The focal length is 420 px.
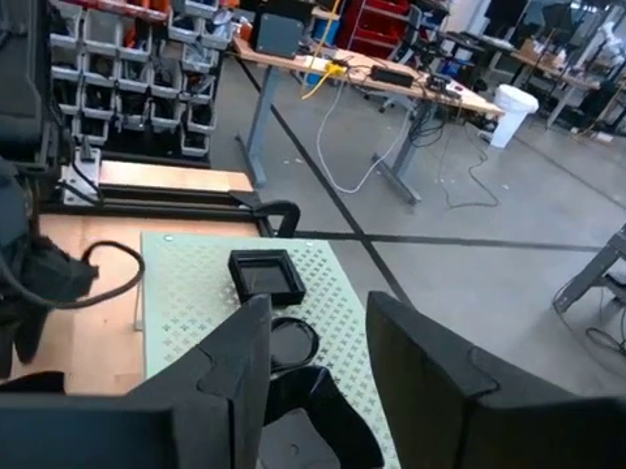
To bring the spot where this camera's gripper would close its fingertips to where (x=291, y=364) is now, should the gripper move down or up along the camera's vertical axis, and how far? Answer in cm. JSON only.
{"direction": "down", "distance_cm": 8.7}

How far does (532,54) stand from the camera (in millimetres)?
5117

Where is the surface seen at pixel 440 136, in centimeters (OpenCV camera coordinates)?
(125.0, -97.9, 432.8)

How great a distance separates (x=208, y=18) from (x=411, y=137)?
1625mm

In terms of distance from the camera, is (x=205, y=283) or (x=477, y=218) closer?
(x=205, y=283)

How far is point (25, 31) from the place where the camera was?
366mm

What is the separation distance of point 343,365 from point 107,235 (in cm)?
43.8

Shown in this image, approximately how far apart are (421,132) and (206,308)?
9.353 ft

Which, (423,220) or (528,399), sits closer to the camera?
(528,399)

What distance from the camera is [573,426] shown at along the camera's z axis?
0.044m

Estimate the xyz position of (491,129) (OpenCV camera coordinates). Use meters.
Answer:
(1.309, -0.779, 3.256)

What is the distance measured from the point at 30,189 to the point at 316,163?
2.712m

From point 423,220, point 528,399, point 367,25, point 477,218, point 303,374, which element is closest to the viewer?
point 528,399

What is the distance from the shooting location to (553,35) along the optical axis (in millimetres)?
5021

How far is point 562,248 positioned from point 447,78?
1468 millimetres

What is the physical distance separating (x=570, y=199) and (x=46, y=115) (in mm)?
4437

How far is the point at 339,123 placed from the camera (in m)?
3.822

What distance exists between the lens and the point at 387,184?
308.7 cm

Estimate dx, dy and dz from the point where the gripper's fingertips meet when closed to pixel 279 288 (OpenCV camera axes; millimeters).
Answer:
(-33, 33, 294)

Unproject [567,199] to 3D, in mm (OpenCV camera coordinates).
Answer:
(2264, -308, 3977)

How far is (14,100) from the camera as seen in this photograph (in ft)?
1.171

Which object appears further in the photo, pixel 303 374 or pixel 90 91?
pixel 90 91

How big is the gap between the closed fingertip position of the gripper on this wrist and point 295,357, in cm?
26.1

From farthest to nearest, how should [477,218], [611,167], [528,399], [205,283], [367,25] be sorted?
[611,167], [367,25], [477,218], [205,283], [528,399]

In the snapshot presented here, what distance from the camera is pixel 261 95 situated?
2516mm

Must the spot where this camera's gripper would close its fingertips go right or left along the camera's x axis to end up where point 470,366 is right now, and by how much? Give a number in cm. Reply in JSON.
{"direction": "right", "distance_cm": 2.5}

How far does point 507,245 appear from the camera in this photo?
289.3cm
